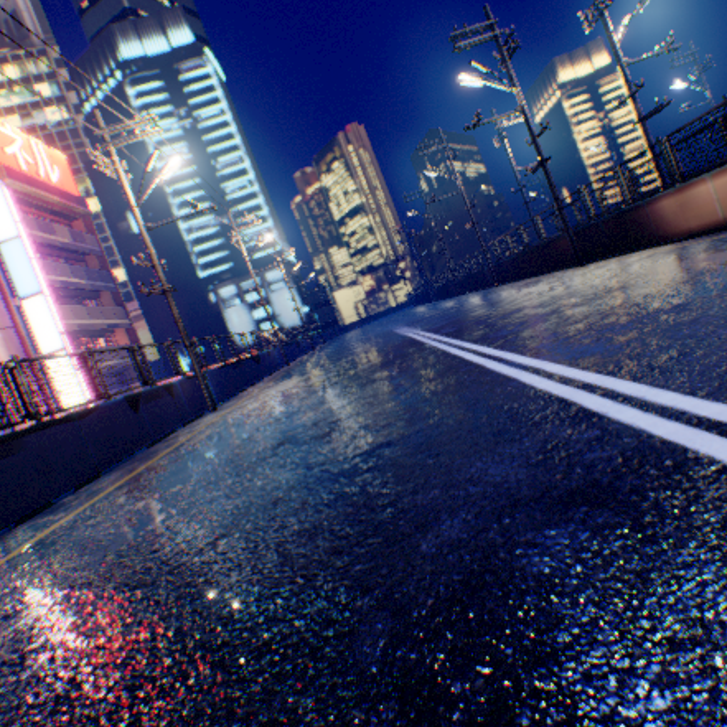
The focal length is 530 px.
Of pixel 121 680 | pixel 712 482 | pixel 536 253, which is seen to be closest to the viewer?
pixel 712 482

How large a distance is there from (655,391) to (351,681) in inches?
91.3

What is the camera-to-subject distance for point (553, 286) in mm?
14239

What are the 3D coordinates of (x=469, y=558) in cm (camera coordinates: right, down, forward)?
(43, 76, 214)

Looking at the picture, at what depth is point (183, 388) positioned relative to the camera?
17.2 meters

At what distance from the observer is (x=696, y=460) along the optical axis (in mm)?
2061

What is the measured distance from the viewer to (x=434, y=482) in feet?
10.2

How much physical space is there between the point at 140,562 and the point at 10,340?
107 feet

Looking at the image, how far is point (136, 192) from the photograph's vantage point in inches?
3247

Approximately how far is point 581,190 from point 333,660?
1802 centimetres

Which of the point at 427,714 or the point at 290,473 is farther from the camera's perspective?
the point at 290,473

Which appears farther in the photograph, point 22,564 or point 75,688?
point 22,564

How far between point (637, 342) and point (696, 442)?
2360mm

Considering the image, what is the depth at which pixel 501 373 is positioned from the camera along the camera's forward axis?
5.34m

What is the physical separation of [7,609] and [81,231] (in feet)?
147

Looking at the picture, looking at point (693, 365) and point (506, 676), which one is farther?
point (693, 365)

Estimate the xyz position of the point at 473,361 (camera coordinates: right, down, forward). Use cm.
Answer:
(148, -4, 678)

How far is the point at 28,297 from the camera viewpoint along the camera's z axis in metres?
32.8

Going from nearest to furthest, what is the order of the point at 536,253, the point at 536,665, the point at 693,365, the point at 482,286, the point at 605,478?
the point at 536,665 → the point at 605,478 → the point at 693,365 → the point at 536,253 → the point at 482,286

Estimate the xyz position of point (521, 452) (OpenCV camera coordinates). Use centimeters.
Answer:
(92, 50, 298)

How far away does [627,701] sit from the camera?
4.02 feet

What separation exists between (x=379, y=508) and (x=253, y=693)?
4.17ft

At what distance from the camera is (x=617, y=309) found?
20.8 ft
